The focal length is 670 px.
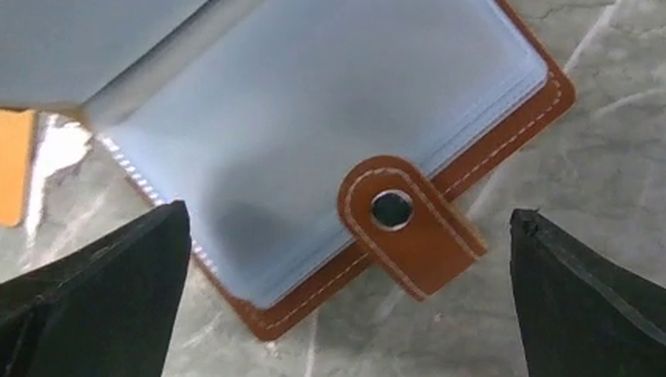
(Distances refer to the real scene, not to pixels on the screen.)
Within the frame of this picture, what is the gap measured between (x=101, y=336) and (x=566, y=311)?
0.073m

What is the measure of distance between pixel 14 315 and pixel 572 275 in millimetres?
78

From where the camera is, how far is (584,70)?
16.6 centimetres

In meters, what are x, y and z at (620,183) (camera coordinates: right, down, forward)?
(0.074, -0.001, 0.169)

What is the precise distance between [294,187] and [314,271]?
2.2 centimetres

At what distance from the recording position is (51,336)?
92 millimetres

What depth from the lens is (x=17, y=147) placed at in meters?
0.183

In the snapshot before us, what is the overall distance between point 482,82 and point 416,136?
0.021 metres

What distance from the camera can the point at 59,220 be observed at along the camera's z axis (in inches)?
7.30

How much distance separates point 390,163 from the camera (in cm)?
15.1

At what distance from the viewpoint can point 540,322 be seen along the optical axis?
122 mm

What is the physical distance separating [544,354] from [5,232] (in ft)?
0.474

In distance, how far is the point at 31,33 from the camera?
0.120 metres

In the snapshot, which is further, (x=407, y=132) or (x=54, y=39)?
(x=407, y=132)

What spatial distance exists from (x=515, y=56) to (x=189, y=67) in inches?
3.22

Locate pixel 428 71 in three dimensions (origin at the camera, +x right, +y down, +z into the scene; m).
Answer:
(0.024, -0.029, 0.166)

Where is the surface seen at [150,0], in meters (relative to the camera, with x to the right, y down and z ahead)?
(-0.038, -0.040, 0.141)

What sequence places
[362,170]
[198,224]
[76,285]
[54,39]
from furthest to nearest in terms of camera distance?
[198,224]
[362,170]
[54,39]
[76,285]

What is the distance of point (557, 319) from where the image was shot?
11.1 cm

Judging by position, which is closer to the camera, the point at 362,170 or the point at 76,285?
the point at 76,285

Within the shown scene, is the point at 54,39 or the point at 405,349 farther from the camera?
the point at 405,349

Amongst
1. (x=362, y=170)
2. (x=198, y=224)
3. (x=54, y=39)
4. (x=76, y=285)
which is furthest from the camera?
(x=198, y=224)

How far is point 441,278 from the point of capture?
161 millimetres
